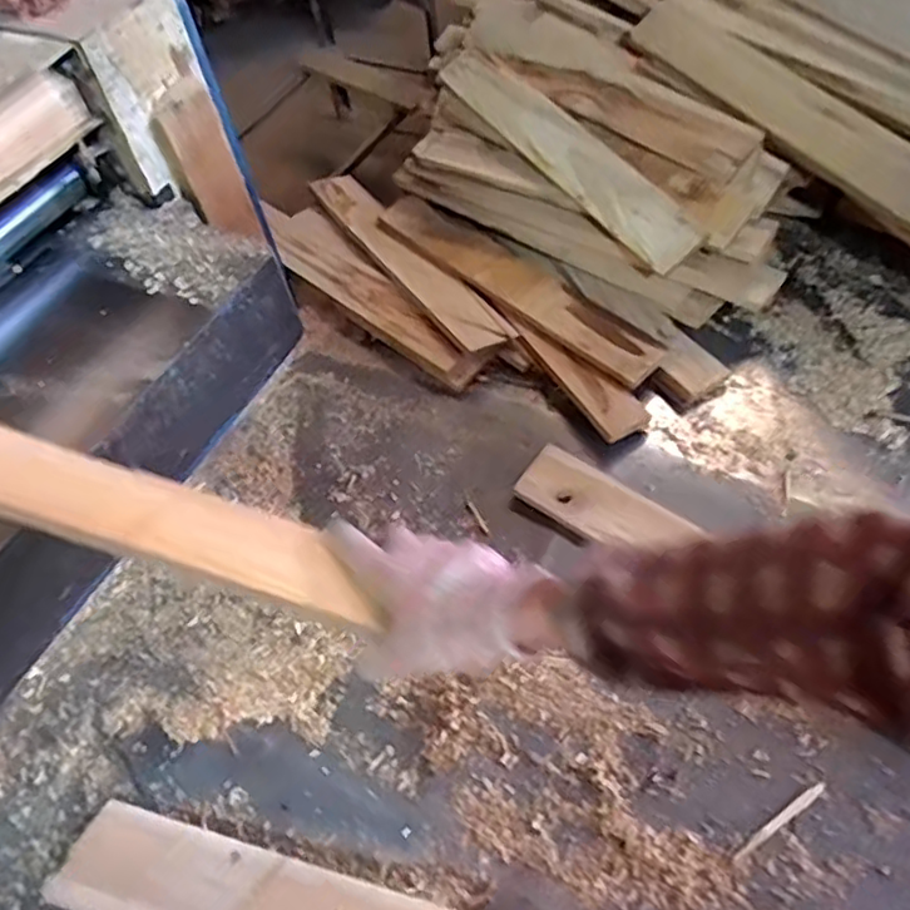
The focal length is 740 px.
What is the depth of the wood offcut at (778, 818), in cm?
64.4
